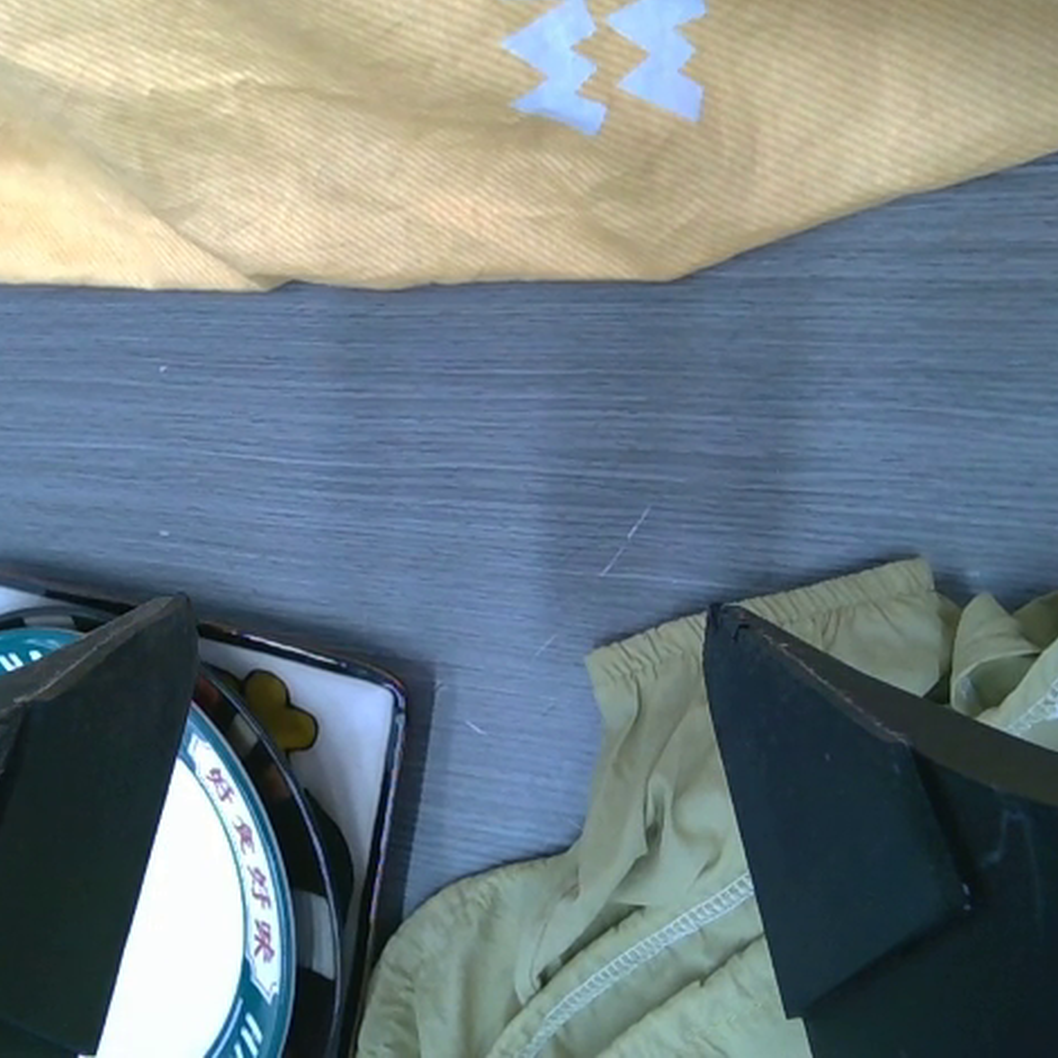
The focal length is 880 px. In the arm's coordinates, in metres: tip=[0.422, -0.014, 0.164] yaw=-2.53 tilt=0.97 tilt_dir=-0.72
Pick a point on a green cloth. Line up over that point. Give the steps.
Green cloth: pixel (620, 946)
Where the gripper would land: (594, 598)
Offset right in the image ≈ 0.010 m
Offset up in the image ≈ -0.104 m
Image right, in the arm's axes = (cos(yaw), sin(yaw)) = (cos(-2.53), sin(-2.53)) = (-0.819, -0.574)
Image up, in the arm's axes = (-sin(yaw), cos(yaw)) = (0.574, -0.819)
Move = offset right × image right + offset up × image up = 0.010 × (-0.819, -0.574) + (-0.104) × (0.574, -0.819) = (-0.068, 0.079) m
Target = tip + move = (0.422, -0.014) + (-0.068, 0.079) = (0.354, 0.065) m
Length of the move = √((-0.068)² + 0.079²) = 0.104 m
Lined up already (within 0.02 m)? 0.104 ≥ 0.02, so no
